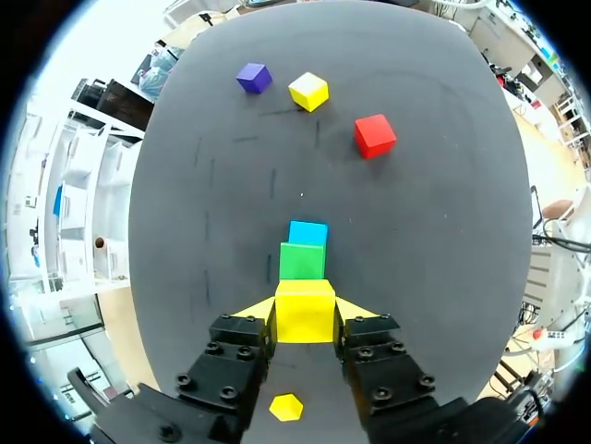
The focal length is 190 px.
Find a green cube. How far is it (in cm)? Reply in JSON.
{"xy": [300, 261], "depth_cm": 13.3}
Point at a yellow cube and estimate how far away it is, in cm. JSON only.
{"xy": [308, 90], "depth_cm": 16.5}
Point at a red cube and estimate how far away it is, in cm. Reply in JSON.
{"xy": [374, 133], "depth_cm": 15.3}
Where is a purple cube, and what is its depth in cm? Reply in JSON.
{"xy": [253, 78], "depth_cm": 17.9}
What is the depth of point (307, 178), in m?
0.195
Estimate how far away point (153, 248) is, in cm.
23.5
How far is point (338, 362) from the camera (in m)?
0.182
